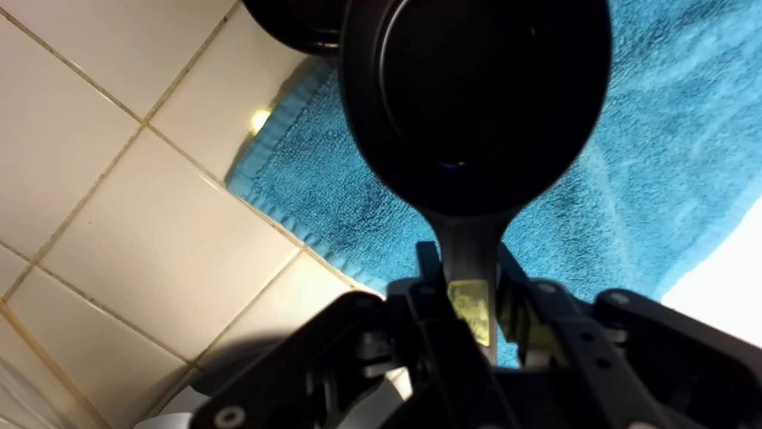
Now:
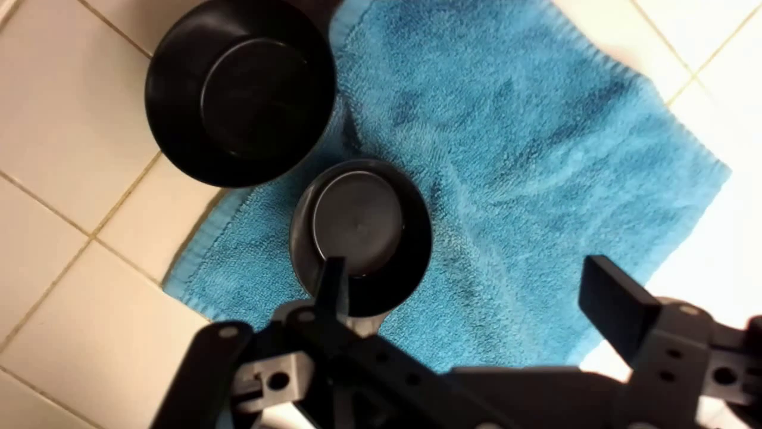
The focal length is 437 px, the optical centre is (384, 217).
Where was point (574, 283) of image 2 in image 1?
[679, 197]
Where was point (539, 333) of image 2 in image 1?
[634, 251]
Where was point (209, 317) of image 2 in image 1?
[276, 221]
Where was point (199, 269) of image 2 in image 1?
[268, 163]
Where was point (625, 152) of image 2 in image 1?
[761, 41]
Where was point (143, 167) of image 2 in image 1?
[203, 39]
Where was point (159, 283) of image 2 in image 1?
[221, 181]
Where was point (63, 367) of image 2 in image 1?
[114, 273]
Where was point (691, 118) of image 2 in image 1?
out of view
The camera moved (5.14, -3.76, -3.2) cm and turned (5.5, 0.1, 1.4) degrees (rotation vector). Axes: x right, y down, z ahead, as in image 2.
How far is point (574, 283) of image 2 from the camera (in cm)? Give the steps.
Same point in image 1: (679, 197)
Lens distortion: small
Without the rotation = (679, 197) rotated by (-5.5, -0.1, -1.4) degrees = (678, 232)
Parallax in x = 678 - 574 = 104 px
Pixels from centre = 678 - 384 = 294 px
Depth = (focal length · move right - pixels from centre · move ahead) / parallax = (437 · 5.14 - 294 · (-3.2)) / 104 = (2246.18 - (-940.8)) / 104 = 3186.98 / 104 = 30.6 cm
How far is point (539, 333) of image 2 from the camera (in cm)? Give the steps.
Same point in image 1: (634, 251)
Lens distortion: small
Without the rotation = (634, 251) rotated by (-5.5, -0.1, -1.4) degrees = (637, 287)
Parallax in x = 637 - 539 = 98 px
Pixels from centre = 637 - 384 = 253 px
Depth = (focal length · move right - pixels from centre · move ahead) / parallax = (437 · 5.14 - 253 · (-3.2)) / 98 = (2246.18 - (-809.6)) / 98 = 3055.78 / 98 = 31.2 cm
